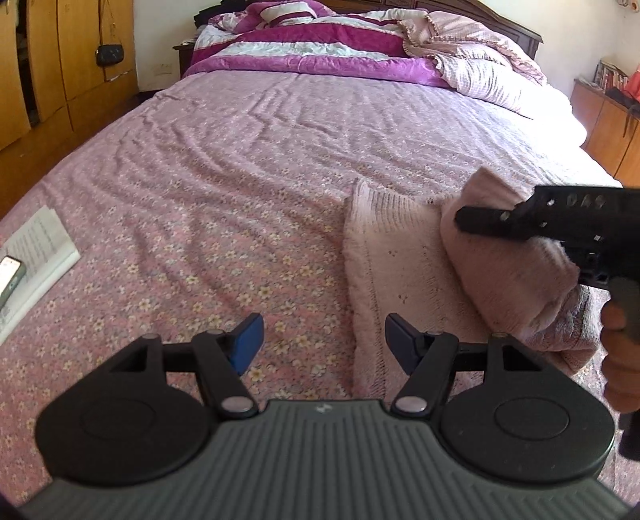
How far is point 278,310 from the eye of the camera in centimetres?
21.5

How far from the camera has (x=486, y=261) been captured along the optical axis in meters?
0.197

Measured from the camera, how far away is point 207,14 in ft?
4.436

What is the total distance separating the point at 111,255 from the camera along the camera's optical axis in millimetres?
233

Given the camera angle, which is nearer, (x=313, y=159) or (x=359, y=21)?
(x=313, y=159)

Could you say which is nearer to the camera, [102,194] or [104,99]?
[102,194]

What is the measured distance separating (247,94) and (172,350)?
75.7 centimetres

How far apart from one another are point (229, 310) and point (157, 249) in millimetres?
103

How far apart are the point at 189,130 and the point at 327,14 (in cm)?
146.4

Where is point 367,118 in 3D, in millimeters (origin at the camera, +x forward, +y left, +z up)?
(581, -91, 273)

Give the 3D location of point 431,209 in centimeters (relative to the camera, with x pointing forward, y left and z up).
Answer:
(31.5, -11.9, 4.2)

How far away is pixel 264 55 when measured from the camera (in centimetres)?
108.0

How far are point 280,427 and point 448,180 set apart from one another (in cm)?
41.0

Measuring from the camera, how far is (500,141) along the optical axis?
61.4 centimetres

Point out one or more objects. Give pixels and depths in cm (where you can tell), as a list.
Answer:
- checked pillow [488, 76]: 90.6 cm
- bedspread [240, 180]: 33.9 cm
- phone [10, 276]

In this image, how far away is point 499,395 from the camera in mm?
56

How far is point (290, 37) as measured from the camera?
3.986ft

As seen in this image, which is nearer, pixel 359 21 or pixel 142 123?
pixel 142 123
